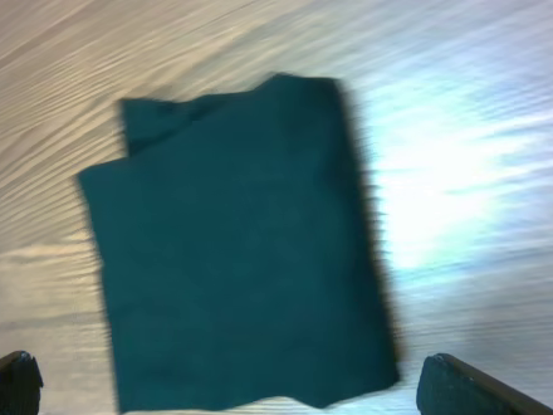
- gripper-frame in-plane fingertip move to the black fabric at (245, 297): Right 9 mm, then down 70 mm.
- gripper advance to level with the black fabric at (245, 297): 133 mm.
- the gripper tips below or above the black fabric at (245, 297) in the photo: Below.
